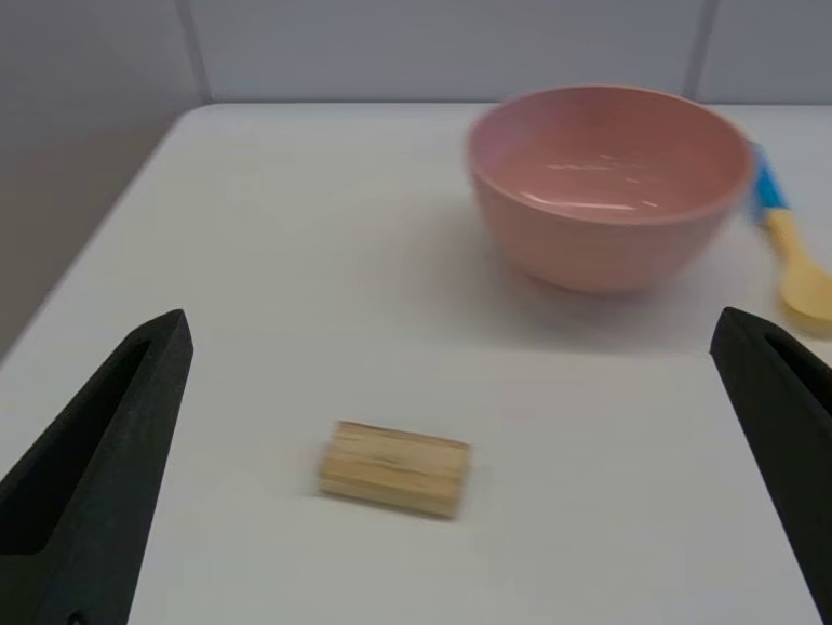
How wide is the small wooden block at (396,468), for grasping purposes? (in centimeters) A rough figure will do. 3 cm
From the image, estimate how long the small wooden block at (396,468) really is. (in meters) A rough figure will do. 0.06 m
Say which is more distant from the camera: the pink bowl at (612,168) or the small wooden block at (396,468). The pink bowl
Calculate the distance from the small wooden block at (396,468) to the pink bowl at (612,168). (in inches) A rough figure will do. 10 in
